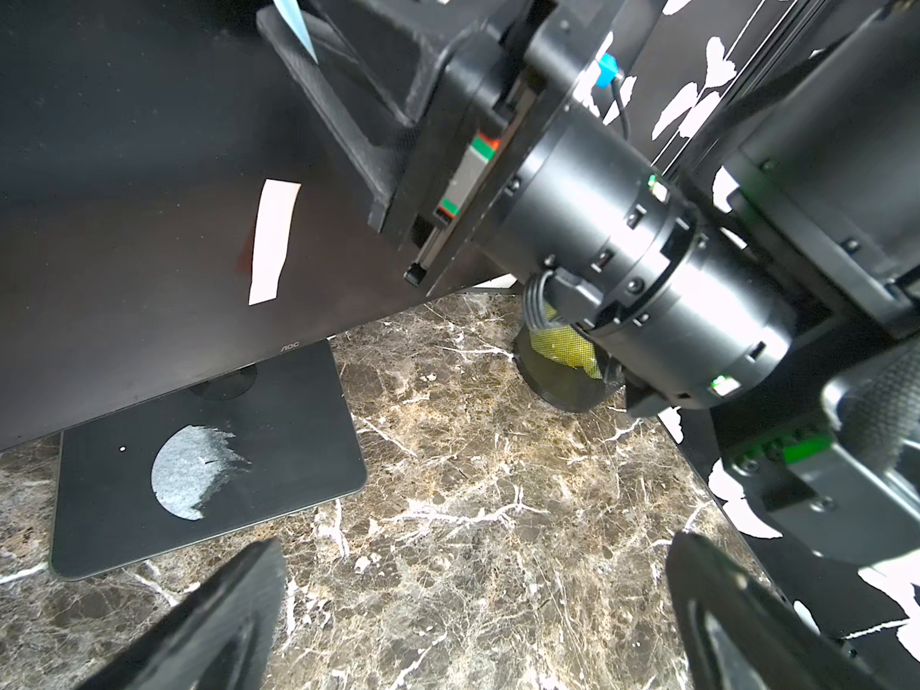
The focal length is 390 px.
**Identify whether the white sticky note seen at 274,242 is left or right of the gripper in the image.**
left

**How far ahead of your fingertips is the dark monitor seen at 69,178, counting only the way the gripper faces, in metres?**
0.106 metres

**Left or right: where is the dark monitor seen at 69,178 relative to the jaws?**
left

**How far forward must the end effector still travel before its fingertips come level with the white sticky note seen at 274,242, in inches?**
6.8 inches

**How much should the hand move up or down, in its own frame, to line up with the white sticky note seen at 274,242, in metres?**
up 0.028 metres

